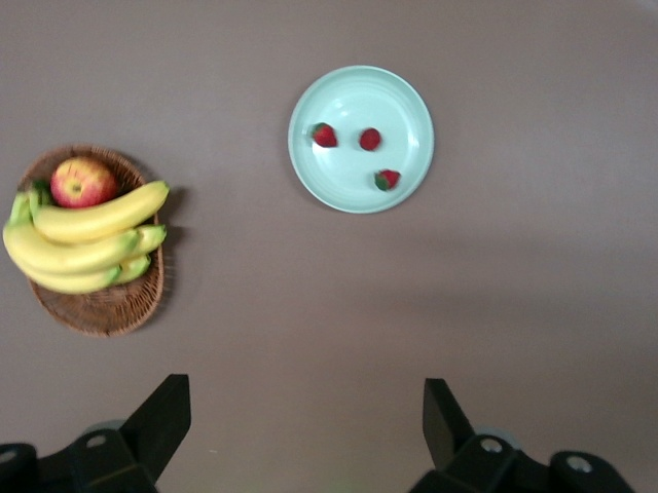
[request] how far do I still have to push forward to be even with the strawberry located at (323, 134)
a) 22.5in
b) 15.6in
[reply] b)
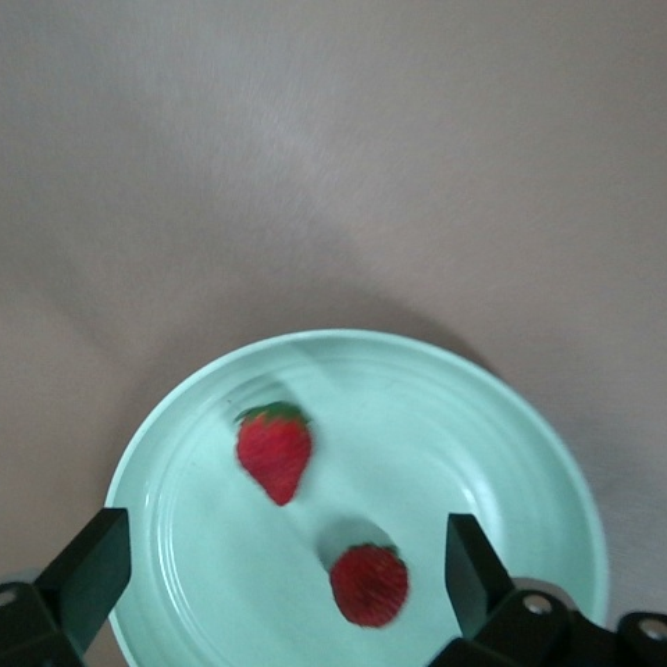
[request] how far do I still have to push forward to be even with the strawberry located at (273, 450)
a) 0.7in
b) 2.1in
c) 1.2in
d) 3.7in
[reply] b)
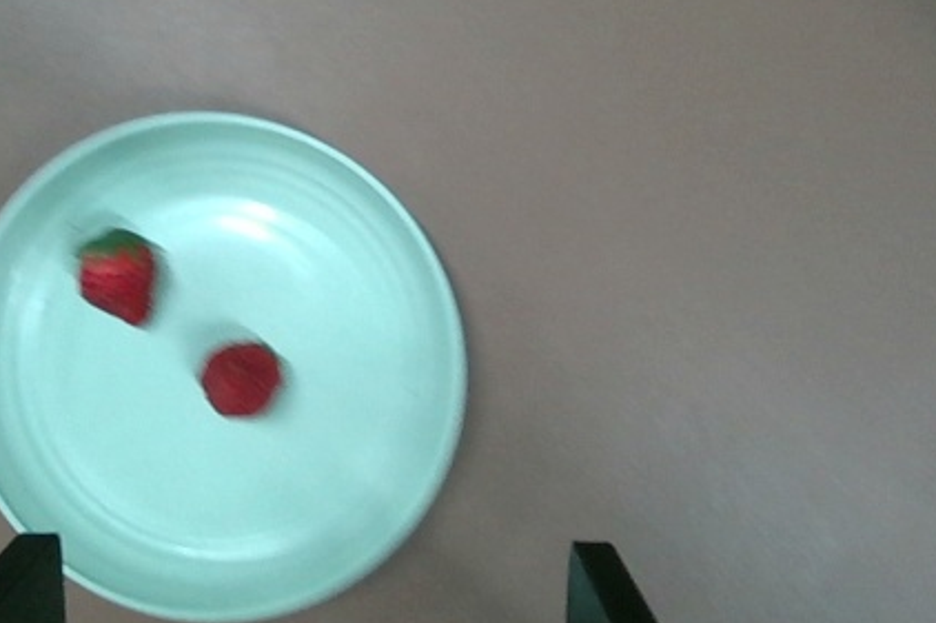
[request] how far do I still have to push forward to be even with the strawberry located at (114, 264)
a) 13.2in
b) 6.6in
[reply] b)
